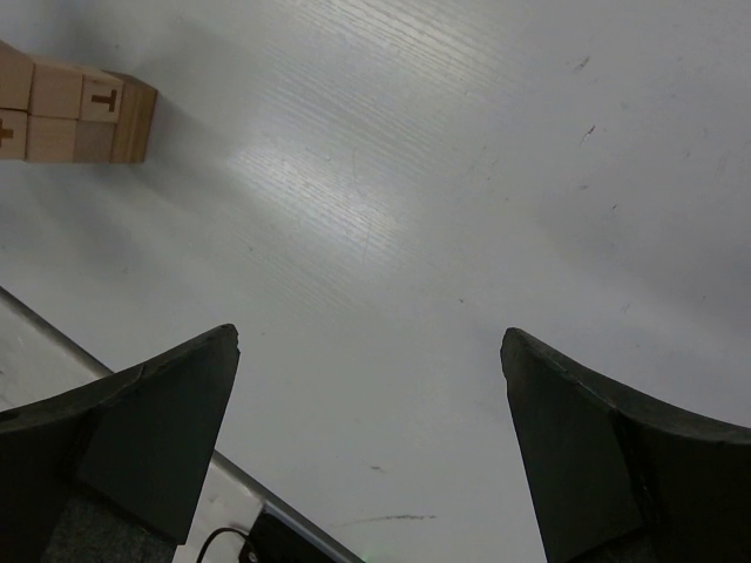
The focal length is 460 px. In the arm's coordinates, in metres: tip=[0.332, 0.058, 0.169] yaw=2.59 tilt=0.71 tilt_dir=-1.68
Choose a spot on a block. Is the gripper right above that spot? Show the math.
Block: pixel (17, 151)
Where the gripper would land: (465, 251)
Gap right in the picture ≈ -0.254 m
Gap up in the picture ≈ 0.062 m
Picture right, in the arm's axes = (cos(yaw), sin(yaw)) = (cos(2.59), sin(2.59)) = (-0.852, 0.524)
Picture up, in the arm's axes = (-sin(yaw), cos(yaw)) = (-0.524, -0.852)
Move = gap right × picture right + gap up × picture up = -0.254 × (-0.852, 0.524) + 0.062 × (-0.524, -0.852) = (0.184, -0.186) m
Goal = tip + move = (0.332, 0.058) + (0.184, -0.186) = (0.516, -0.128) m
Length of the move = √(0.184² + (-0.186)²) = 0.262 m
Lined up (within 0.02 m)? 0.262 ≥ 0.02, so no
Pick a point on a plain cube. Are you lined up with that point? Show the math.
Plain cube: pixel (51, 135)
Where the gripper would land: (465, 251)
Gap right in the picture ≈ -0.248 m
Gap up in the picture ≈ 0.073 m
Picture right, in the arm's axes = (cos(yaw), sin(yaw)) = (cos(2.59), sin(2.59)) = (-0.852, 0.524)
Picture up, in the arm's axes = (-sin(yaw), cos(yaw)) = (-0.524, -0.852)
Move = gap right × picture right + gap up × picture up = -0.248 × (-0.852, 0.524) + 0.073 × (-0.524, -0.852) = (0.173, -0.192) m
Goal = tip + move = (0.332, 0.058) + (0.173, -0.192) = (0.505, -0.134) m
Length of the move = √(0.173² + (-0.192)²) = 0.258 m
Lined up (within 0.02 m)? 0.258 ≥ 0.02, so no
